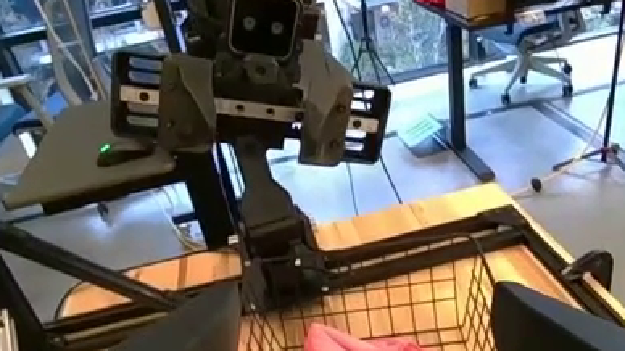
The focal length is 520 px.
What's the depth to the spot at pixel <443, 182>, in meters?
2.619 m
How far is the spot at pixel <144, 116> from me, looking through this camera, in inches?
14.1 in
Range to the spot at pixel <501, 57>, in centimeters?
364.5 cm
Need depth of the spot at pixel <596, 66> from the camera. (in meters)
3.526 m
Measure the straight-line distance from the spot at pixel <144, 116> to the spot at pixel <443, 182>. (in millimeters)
2392 mm
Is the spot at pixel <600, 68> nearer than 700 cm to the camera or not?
Yes
